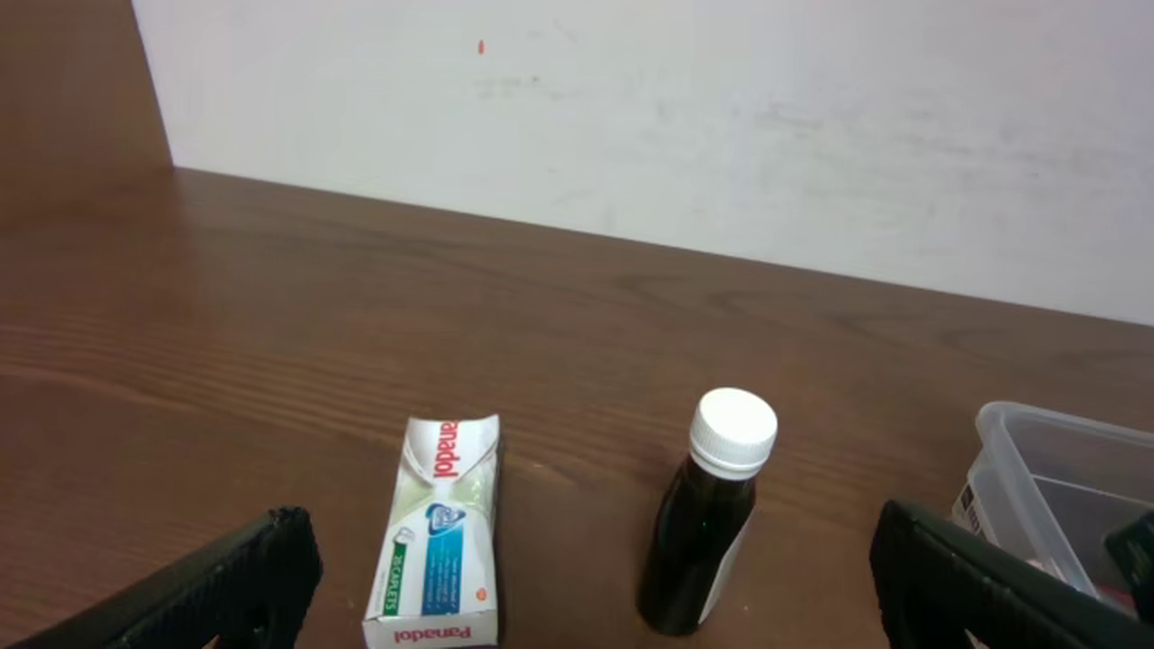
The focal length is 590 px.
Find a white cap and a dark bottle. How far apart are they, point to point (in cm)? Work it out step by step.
White cap: at (734, 420), depth ≈ 21.3 cm
Dark bottle: at (707, 505), depth ≈ 22.0 cm
Gap across the image ≈ 3.4 cm
Depth gap = 22.0 - 21.3 = 0.7 cm
Total distance = √(gap across the image² + depth gap²) = √(3.4² + 0.7²) = 3.5 cm
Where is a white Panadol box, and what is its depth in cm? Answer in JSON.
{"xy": [430, 612], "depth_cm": 22.4}
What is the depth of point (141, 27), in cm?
62.5
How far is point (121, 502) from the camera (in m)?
0.29
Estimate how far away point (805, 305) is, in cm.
54.9
